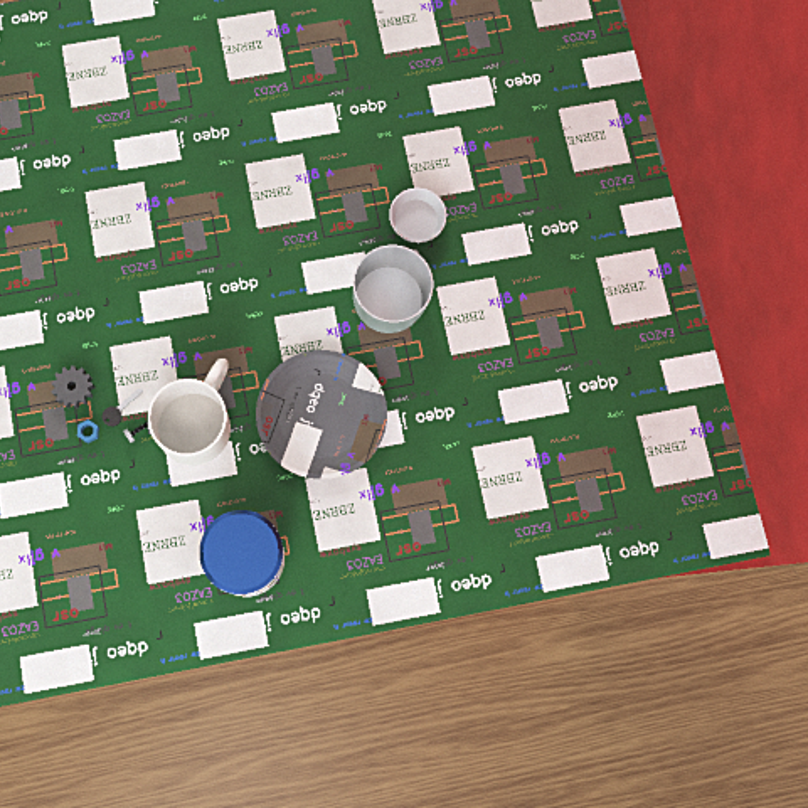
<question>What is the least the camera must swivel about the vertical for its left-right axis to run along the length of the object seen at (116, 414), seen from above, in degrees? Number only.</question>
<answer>53</answer>
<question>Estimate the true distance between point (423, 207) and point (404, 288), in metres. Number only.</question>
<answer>0.090</answer>
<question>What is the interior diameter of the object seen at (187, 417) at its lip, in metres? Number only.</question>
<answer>0.070</answer>
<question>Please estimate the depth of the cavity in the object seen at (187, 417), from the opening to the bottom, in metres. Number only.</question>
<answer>0.058</answer>
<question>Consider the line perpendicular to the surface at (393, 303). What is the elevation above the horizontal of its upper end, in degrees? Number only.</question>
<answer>90</answer>
